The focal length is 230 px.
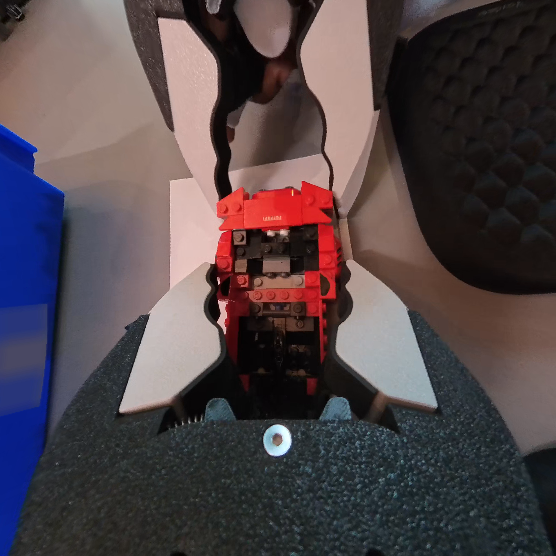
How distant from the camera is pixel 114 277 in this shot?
17.9 cm

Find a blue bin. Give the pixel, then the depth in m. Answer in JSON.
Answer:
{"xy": [24, 270], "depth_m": 0.158}

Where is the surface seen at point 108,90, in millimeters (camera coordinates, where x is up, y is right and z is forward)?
(180, -163, 224)

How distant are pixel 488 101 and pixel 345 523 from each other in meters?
0.203

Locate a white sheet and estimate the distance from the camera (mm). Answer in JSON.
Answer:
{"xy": [192, 228], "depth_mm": 176}

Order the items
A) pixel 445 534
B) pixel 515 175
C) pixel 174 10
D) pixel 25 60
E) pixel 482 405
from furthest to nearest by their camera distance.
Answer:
1. pixel 25 60
2. pixel 515 175
3. pixel 174 10
4. pixel 482 405
5. pixel 445 534

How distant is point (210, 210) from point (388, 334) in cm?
14.9

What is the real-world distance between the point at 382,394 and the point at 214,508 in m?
0.045

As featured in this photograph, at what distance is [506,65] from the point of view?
13.6 centimetres

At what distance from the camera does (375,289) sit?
0.101m

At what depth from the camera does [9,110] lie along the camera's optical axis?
0.805ft

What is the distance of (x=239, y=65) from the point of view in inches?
4.69

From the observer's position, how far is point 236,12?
0.347 ft

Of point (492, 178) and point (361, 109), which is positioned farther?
point (492, 178)

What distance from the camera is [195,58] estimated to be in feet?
0.331

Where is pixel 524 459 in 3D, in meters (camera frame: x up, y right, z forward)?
(-0.087, 0.118, 0.112)

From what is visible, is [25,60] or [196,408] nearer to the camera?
[196,408]

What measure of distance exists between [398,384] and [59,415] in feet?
0.724

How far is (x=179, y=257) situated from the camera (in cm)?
17.3
